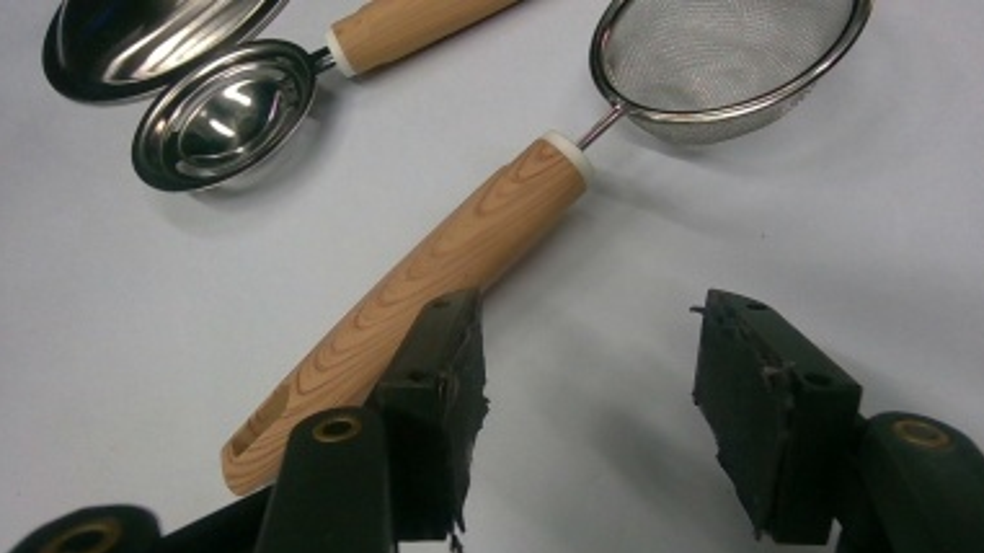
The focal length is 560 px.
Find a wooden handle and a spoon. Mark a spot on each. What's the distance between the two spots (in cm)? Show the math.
Wooden handle: at (507, 213), depth ≈ 13.9 cm
Spoon: at (228, 114), depth ≈ 20.8 cm
Difference across the image ≈ 11.8 cm
Depth difference = 20.8 - 13.9 = 6.9 cm
Distance = sqrt(difference across the image^2 + depth difference^2) = sqrt(11.8^2 + 6.9^2) = 13.7 cm
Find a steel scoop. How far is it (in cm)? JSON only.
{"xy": [125, 45], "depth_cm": 25.8}
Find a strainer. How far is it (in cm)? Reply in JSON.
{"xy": [706, 65], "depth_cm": 17.5}
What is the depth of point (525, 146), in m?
0.18
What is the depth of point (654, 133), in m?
0.16
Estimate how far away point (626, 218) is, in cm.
16.1
